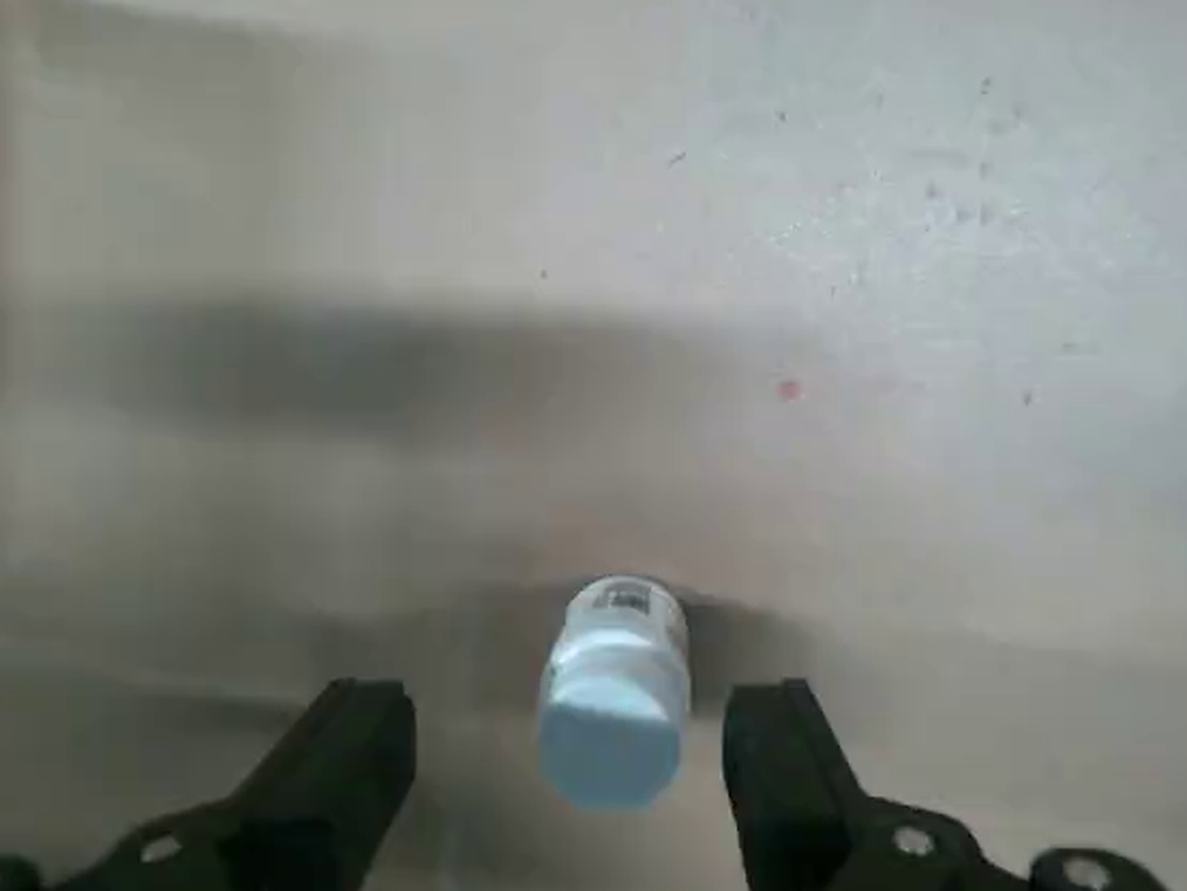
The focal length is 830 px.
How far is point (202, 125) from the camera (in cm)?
20.0
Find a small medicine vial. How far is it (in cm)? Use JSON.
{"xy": [613, 684], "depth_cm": 16.0}
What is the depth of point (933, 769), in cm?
21.8
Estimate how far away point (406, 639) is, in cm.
22.0
